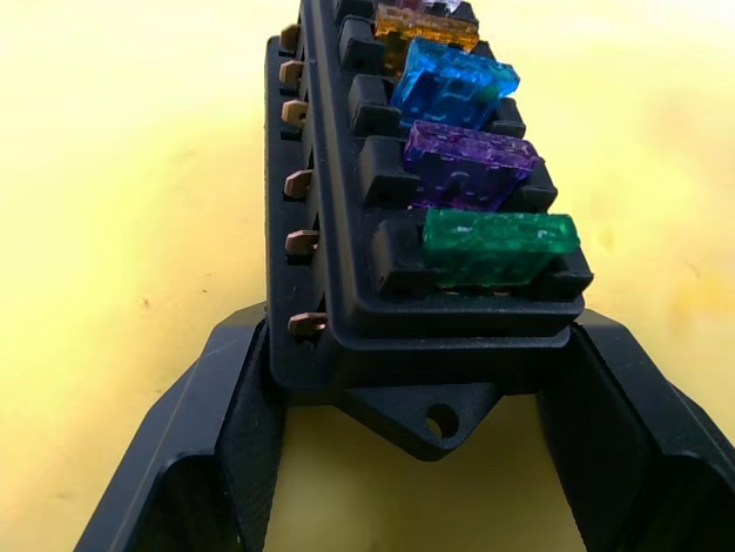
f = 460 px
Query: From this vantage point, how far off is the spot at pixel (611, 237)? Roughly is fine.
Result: The camera is 132 mm from the spot at pixel (611, 237).
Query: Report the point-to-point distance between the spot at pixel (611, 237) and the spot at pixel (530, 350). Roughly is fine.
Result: The distance is about 77 mm.
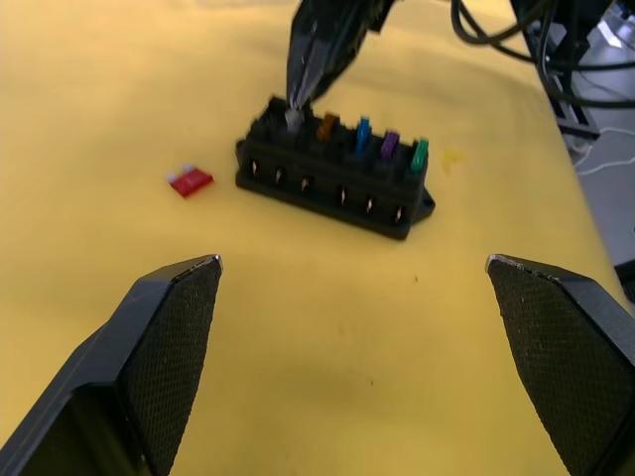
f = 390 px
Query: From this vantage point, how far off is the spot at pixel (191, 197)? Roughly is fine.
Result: The camera is 207 mm from the spot at pixel (191, 197).
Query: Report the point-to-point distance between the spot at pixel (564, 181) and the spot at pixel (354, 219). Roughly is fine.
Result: The distance is about 157 mm.
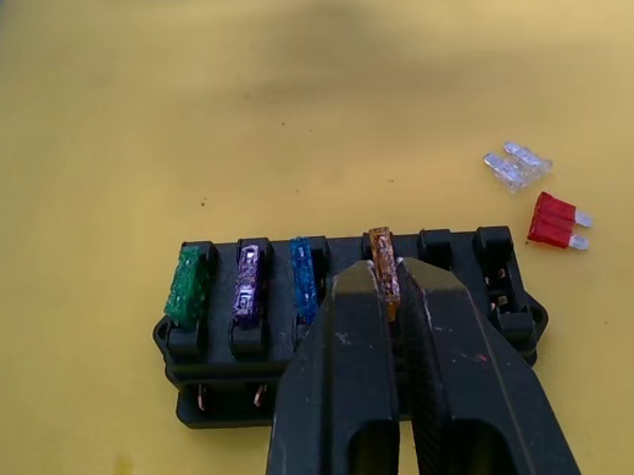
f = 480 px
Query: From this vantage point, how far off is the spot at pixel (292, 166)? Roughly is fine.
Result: The camera is 186 mm from the spot at pixel (292, 166).
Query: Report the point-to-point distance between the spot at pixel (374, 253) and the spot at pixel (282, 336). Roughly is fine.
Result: The distance is about 32 mm.
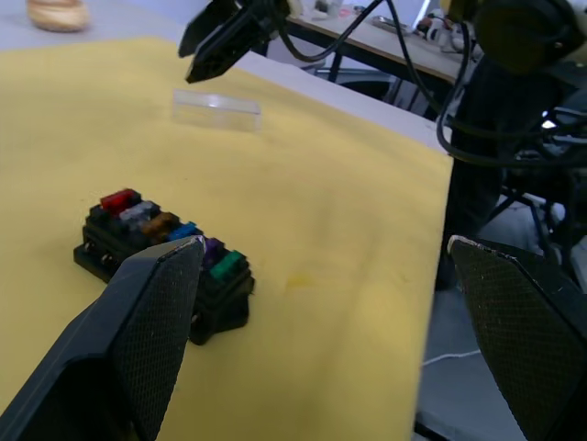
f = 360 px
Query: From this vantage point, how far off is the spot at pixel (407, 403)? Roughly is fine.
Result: The camera is 187 mm from the spot at pixel (407, 403).
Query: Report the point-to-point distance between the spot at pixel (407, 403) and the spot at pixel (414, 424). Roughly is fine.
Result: The distance is about 10 mm.
